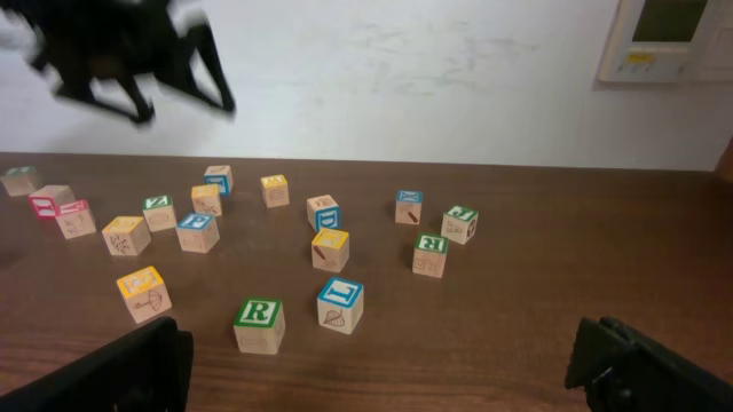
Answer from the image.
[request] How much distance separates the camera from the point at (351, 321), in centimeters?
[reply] Looks like 31.0 cm.
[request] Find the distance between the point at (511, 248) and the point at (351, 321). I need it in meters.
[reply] About 0.224 m apart.
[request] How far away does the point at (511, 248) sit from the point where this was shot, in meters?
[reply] Around 0.432 m.
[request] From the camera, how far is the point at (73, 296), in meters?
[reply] 0.351 m or so.
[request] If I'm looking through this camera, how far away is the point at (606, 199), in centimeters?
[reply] Approximately 54.6 cm.
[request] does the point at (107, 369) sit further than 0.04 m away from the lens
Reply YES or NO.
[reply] YES
